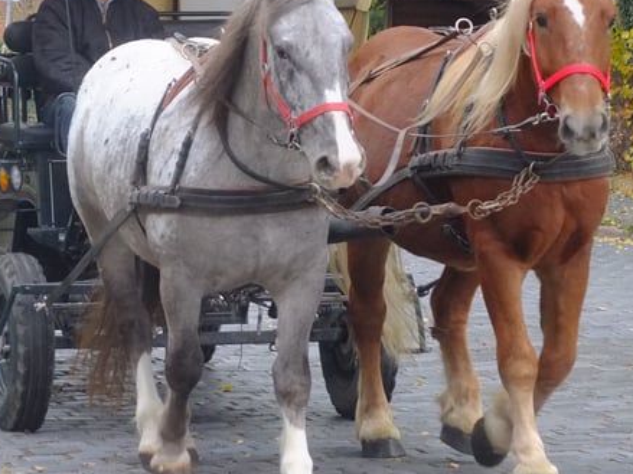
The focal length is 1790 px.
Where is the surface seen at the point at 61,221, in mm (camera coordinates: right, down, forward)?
(-1207, -75, 8475)

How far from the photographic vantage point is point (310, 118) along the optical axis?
19.9ft

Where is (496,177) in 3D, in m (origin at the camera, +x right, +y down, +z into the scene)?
(0.69, -0.23, 6.85)

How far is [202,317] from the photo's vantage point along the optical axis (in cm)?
805

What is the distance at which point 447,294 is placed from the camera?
8105mm

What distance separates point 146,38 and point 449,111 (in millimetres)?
2209

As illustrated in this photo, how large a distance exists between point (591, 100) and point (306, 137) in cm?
103

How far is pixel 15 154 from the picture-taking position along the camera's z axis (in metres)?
8.74

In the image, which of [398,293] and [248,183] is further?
[398,293]

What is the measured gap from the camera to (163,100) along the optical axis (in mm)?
7184

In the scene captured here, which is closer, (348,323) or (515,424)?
(515,424)

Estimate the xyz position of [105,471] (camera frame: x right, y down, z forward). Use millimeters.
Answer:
(-873, 975, 7429)

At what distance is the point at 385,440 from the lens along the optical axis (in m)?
7.75

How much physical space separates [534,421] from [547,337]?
35 centimetres

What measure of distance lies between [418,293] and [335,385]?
66cm

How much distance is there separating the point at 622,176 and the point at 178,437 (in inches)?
614

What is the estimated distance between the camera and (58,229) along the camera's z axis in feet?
27.6

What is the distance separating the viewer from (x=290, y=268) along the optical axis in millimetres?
6624

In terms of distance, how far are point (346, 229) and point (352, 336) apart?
0.83 m

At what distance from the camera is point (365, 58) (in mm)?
8636
